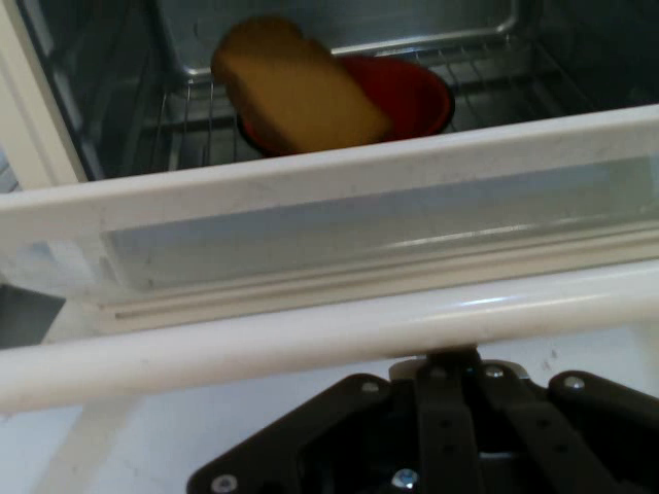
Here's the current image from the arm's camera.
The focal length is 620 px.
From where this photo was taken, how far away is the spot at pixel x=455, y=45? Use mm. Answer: approx. 655 mm
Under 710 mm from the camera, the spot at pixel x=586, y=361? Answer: yes
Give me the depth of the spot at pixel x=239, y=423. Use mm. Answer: approx. 391 mm
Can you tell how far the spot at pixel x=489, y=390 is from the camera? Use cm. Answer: approx. 13.1 cm
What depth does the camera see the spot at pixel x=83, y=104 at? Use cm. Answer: approx. 38.2 cm
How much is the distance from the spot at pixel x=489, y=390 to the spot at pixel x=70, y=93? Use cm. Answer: approx. 31.5 cm
